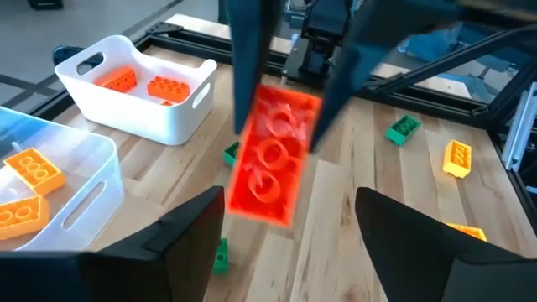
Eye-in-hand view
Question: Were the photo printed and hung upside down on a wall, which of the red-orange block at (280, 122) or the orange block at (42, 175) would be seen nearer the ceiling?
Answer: The orange block.

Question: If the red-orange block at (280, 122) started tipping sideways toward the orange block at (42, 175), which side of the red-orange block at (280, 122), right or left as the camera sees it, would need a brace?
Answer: Left.

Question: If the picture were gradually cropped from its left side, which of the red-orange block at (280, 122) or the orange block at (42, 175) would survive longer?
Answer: The red-orange block.

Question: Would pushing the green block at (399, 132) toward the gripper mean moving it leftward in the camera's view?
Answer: Yes.

